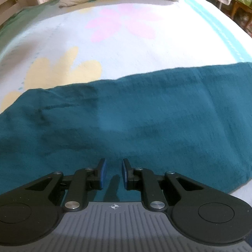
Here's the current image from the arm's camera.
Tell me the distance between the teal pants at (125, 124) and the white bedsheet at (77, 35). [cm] 31.2 centimeters
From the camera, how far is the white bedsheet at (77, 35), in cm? 32.8 centimeters
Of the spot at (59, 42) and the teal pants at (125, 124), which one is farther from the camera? The spot at (59, 42)
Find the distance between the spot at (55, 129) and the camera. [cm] 18.7 centimeters
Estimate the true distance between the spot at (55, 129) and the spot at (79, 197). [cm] 14.9 centimeters
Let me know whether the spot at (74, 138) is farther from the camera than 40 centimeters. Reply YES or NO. NO
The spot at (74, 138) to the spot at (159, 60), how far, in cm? 21.4 centimeters
